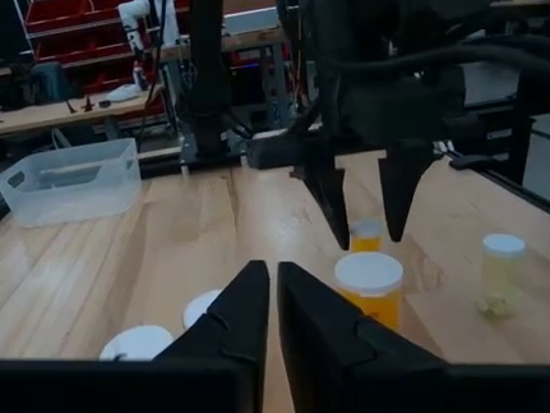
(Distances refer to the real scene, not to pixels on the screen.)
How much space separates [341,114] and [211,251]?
0.23 m

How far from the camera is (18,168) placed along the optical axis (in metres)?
0.65

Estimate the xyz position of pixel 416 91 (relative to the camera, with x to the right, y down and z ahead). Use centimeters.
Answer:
(8.8, -7.2, 26.9)

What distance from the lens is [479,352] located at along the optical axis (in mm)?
302

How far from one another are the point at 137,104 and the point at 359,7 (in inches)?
77.86

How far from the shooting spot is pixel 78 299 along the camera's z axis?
40.7 cm

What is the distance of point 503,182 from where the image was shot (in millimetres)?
544

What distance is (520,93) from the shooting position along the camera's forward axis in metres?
0.79

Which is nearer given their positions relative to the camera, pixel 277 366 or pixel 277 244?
pixel 277 366

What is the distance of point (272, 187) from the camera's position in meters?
0.62

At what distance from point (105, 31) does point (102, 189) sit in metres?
3.29

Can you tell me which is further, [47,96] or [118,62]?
[118,62]

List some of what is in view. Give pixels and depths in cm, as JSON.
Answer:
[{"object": "bottle", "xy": [368, 238], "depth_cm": 35.6}]

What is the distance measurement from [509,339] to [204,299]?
0.22 metres

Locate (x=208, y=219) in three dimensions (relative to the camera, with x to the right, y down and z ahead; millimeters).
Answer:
(-90, 17, 550)

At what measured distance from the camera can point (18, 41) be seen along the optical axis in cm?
365.1

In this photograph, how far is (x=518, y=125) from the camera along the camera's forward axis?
797mm

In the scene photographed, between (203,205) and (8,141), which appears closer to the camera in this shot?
(203,205)
